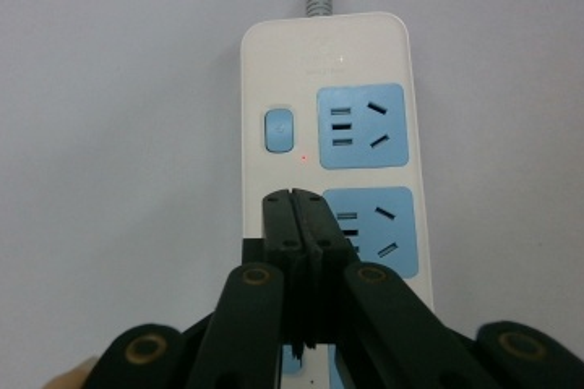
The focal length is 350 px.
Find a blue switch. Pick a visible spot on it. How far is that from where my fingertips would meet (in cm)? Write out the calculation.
Where the fingertips would meet: pixel (292, 218), depth ≈ 11.4 cm
Blue switch: pixel (278, 117), depth ≈ 14.5 cm
Forward = object depth − fingertip depth = 14.5 − 11.4 = 3.1 cm
Right of the fingertips ≈ -0.3 cm
Down from the fingertips ≈ -3.9 cm
Straight-line distance = √(forward² + right² + down²) = √(3.1² + (-0.3)² + (-3.9)²) = 5.0 cm
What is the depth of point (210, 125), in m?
0.179
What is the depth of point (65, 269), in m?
0.175
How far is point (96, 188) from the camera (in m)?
0.180
